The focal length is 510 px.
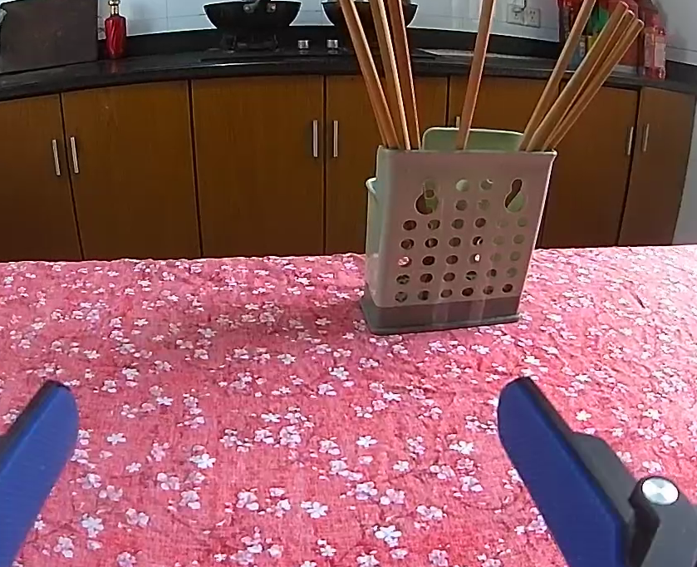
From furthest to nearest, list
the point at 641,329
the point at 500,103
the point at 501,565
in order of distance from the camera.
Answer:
the point at 500,103
the point at 641,329
the point at 501,565

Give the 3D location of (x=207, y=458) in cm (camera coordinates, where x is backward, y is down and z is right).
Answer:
(-26.9, 10.0, -7.7)

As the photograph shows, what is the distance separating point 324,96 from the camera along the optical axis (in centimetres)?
139.6

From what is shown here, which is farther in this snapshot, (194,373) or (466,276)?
(466,276)

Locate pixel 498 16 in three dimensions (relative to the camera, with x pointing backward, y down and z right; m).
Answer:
(-1.927, -1.131, 0.677)

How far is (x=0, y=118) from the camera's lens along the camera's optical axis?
3.914 ft

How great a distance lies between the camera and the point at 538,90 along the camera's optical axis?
4.978 ft

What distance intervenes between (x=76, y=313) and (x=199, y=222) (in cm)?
114.1

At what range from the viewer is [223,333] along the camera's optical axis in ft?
1.257

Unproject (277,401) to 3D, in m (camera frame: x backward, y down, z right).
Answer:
(-0.319, 0.076, -0.045)

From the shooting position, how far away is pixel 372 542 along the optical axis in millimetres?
229

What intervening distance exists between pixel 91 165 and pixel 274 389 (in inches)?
50.59

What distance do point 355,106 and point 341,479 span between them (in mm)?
1319

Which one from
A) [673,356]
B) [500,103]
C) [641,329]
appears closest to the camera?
[673,356]

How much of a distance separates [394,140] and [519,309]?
204 millimetres

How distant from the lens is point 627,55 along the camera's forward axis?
67.74 inches

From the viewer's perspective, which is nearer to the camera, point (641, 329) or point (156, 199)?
point (641, 329)

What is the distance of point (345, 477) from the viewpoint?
0.266 meters

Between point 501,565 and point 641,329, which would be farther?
point 641,329

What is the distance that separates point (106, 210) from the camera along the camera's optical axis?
140.4 cm

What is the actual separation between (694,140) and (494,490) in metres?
2.150

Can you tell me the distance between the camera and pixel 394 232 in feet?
1.166

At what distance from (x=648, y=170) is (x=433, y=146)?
1.803 metres
